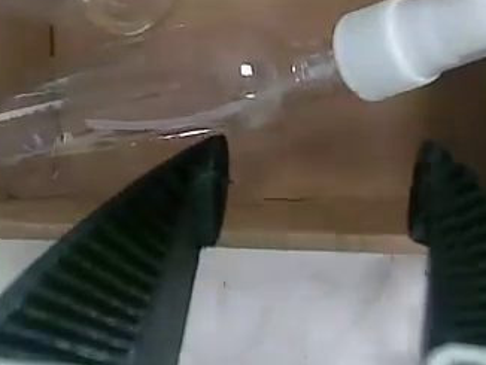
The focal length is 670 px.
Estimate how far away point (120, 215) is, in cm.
11.2
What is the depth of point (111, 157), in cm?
23.2
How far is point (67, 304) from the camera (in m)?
0.092
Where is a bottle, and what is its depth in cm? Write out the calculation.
Location: (185, 82)
Edges: (250, 27), (267, 122)
Size in the image = √((267 − 250)² + (122 − 27)²) = 97 px
Real size ≈ 3.2 cm
Depth = focal length × real size ÷ size in the image = 670 × 3.2 ÷ 97 = 22.1 cm
